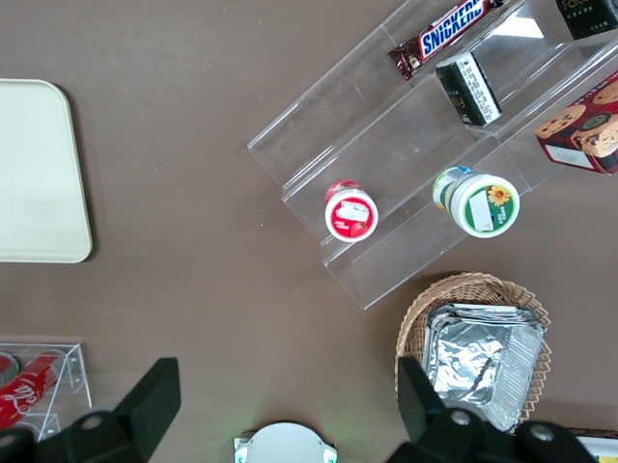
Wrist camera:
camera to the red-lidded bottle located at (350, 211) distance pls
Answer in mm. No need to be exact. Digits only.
388
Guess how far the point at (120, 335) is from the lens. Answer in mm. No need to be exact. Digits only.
626
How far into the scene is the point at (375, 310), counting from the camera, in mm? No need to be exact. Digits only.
611
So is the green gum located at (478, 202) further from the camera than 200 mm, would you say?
Yes.
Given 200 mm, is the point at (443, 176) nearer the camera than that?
No.
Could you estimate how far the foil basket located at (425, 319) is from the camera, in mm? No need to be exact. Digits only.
588
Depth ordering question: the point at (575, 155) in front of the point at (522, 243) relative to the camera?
Yes.
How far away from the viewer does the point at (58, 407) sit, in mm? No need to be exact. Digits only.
665
